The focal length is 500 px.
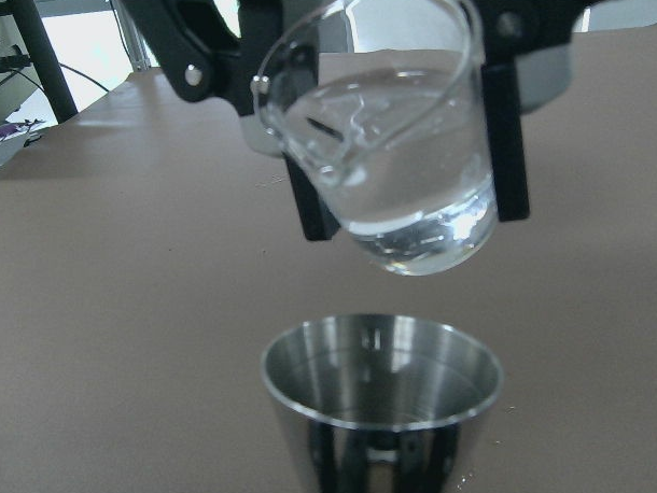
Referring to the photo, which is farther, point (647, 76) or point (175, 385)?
point (647, 76)

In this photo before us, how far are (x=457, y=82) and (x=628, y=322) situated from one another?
31.6 centimetres

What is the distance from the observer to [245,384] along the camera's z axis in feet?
1.086

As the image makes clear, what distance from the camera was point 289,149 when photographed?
112mm

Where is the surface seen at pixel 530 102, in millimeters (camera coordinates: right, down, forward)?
(42, -30, 104)

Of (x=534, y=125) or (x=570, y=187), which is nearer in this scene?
(x=570, y=187)

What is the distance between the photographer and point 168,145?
0.732m

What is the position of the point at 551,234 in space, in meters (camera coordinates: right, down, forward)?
(0.196, -0.011, 0.442)

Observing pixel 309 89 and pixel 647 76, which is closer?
pixel 309 89

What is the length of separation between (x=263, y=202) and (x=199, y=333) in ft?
0.678

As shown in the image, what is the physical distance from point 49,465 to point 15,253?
0.963ft

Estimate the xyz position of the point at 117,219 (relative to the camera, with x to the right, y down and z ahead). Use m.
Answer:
(-0.233, -0.030, 0.552)

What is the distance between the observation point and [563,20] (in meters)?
0.094

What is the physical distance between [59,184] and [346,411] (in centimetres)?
65.9

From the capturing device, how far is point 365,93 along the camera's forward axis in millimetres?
103

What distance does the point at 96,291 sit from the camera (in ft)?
1.439

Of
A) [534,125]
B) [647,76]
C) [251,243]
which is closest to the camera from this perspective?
[251,243]

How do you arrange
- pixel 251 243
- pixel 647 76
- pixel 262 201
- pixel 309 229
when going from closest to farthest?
pixel 309 229, pixel 251 243, pixel 262 201, pixel 647 76

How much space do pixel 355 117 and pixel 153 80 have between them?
1.115m

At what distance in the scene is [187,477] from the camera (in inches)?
10.96

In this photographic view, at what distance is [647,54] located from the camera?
0.883 metres

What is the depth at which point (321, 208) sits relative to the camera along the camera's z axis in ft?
0.452
